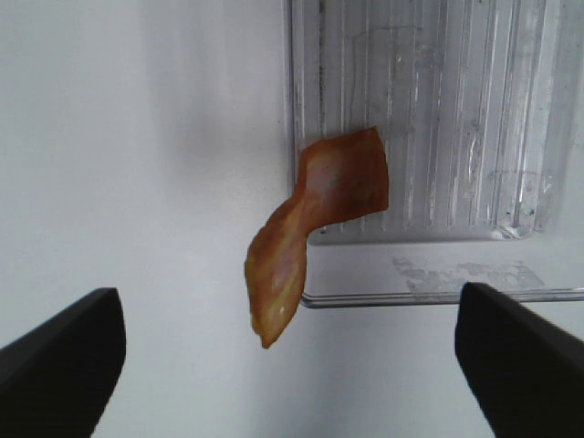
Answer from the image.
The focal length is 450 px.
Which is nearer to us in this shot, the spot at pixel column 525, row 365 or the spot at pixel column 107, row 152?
the spot at pixel column 525, row 365

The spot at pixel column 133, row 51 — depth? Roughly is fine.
21 centimeters

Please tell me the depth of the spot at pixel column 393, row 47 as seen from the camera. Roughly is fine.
21 centimeters

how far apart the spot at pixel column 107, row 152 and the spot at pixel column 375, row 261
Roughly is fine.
14 centimeters

